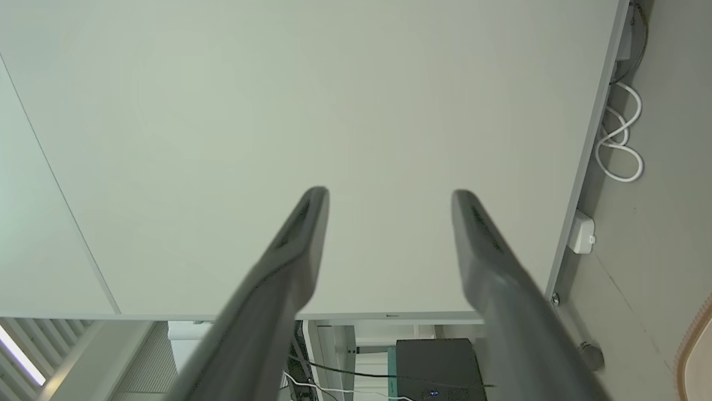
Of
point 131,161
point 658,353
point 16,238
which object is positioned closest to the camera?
point 658,353

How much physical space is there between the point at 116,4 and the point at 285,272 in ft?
2.515

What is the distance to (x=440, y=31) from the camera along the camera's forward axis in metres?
0.624

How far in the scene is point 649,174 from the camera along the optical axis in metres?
0.632

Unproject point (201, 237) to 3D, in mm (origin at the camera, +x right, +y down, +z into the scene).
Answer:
(-362, 86, 907)

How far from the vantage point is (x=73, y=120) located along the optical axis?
756 mm

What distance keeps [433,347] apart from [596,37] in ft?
6.729

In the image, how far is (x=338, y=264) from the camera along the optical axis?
0.935m

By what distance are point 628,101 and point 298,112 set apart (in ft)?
2.188

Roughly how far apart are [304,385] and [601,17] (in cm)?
127.5

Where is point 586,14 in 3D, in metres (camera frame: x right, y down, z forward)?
(0.407, -0.330, 0.588)

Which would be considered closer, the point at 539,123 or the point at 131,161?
the point at 539,123

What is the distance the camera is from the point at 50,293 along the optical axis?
1.034 metres

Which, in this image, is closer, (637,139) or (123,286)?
(637,139)

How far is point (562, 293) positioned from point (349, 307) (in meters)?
0.613

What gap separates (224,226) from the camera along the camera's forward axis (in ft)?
2.910

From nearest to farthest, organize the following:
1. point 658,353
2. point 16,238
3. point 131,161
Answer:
point 658,353 < point 131,161 < point 16,238

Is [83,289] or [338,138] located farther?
[83,289]

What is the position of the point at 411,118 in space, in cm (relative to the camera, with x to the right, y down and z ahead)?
(11.0, -16.3, 71.5)

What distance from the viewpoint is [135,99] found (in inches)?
28.65

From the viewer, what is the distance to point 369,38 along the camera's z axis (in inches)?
25.23

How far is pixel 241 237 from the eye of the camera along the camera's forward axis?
900 millimetres

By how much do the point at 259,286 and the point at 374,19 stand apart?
0.641 metres
